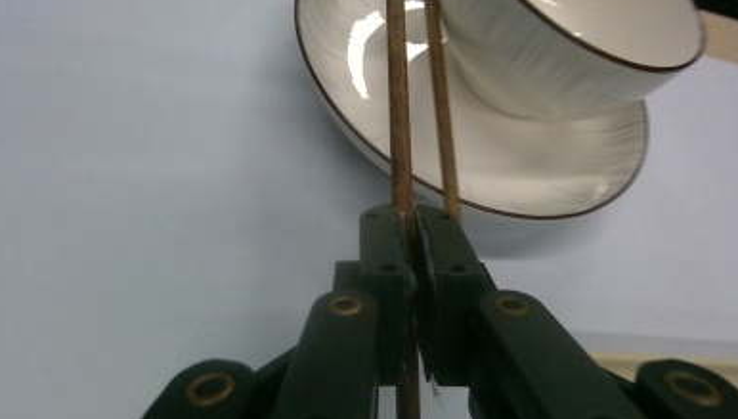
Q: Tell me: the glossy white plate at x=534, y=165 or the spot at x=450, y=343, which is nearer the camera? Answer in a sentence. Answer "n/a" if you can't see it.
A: The nearer one is the spot at x=450, y=343.
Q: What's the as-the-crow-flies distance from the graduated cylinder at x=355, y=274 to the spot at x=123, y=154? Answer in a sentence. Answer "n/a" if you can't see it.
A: n/a
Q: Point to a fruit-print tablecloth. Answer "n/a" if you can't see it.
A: n/a
